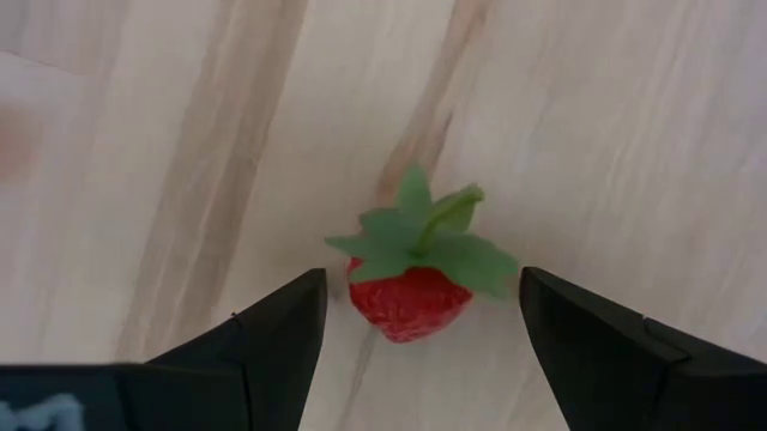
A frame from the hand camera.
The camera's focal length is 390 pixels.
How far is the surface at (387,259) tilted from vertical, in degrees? 35 deg
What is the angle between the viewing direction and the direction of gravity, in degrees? 6 deg
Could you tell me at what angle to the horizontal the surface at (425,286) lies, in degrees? 4 deg
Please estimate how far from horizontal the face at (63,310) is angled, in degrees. 0 deg
